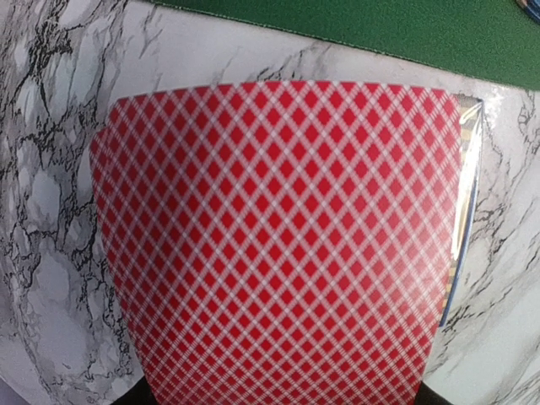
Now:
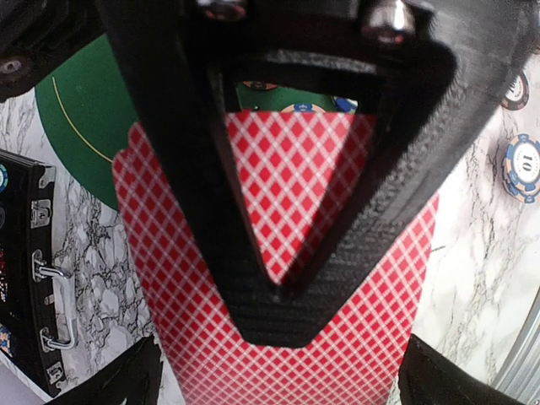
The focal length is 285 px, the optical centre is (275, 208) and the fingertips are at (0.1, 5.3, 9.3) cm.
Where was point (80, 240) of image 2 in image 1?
[15, 67]
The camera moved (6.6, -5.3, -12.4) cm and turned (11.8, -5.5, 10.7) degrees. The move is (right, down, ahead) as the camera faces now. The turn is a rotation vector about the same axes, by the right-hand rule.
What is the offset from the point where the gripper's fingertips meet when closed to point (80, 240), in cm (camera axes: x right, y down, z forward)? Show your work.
In image 1: (15, 67)
Lens distortion: too large to triangulate
Depth ≈ 22.6 cm
Right of the camera ≈ -18.5 cm
Down from the camera ≈ 3.0 cm
Offset = (right, down, depth) − fingertips = (-18.5, 3.0, 22.6) − (0.1, 5.3, 9.3) = (-18.6, -2.3, 13.3) cm
Between the fingers? no
